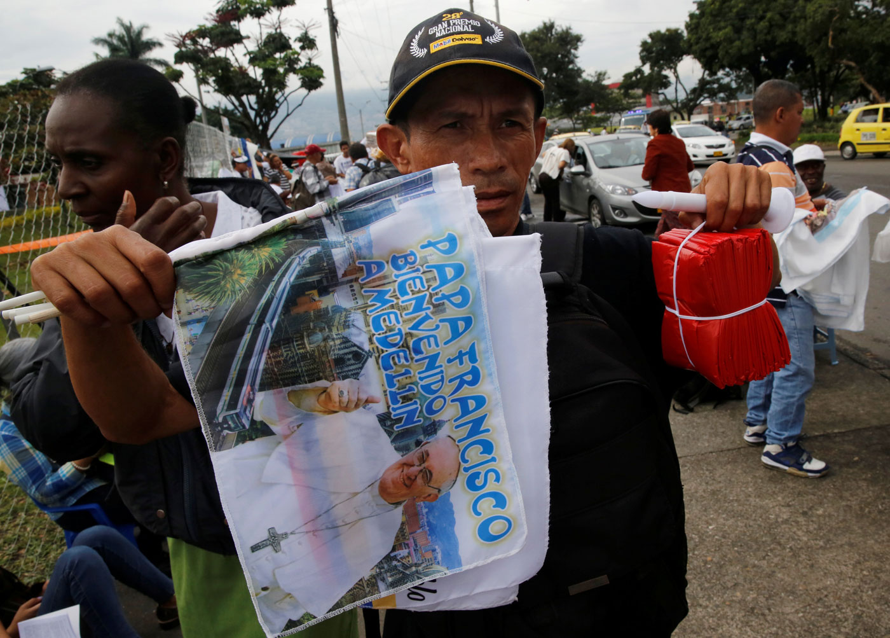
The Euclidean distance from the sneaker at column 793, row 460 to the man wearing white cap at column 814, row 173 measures 161 cm.
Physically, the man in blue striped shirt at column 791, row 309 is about 177 cm in length.
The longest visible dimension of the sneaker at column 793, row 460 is 29 cm.
